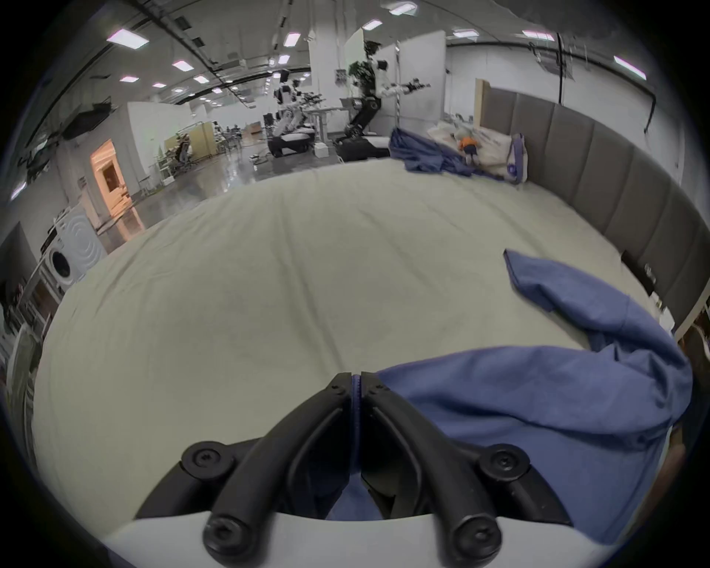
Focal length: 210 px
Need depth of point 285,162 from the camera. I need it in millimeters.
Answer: About 2800 mm.
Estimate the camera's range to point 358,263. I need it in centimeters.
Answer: About 25.2 cm.
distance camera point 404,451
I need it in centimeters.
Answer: About 5.3 cm.
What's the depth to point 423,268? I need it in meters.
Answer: About 0.242 m.
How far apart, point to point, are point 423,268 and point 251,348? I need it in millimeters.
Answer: About 207 mm.
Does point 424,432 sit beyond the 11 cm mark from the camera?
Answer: No.
